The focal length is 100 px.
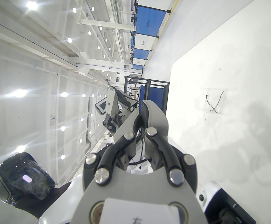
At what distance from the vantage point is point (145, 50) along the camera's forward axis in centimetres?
513.8

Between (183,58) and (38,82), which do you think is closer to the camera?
(183,58)

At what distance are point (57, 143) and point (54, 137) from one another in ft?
1.15

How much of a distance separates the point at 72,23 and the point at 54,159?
17.835 ft

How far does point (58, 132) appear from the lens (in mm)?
3921

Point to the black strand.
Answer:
[141,123]

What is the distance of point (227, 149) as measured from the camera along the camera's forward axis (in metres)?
0.32

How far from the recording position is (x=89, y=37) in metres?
4.82

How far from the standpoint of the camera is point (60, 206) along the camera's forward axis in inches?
12.59

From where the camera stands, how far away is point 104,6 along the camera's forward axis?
14.307 ft

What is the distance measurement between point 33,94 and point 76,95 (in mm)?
1920

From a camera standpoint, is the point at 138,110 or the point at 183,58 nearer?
the point at 138,110

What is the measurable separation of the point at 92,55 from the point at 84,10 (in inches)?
74.54

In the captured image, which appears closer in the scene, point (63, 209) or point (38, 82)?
point (63, 209)

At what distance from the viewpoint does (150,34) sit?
4198mm

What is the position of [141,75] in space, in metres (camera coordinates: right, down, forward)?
(0.090, -2.037, 6.377)

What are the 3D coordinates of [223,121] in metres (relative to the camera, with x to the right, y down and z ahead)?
(0.289, 0.046, 0.350)

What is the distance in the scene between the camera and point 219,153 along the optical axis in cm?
35.0
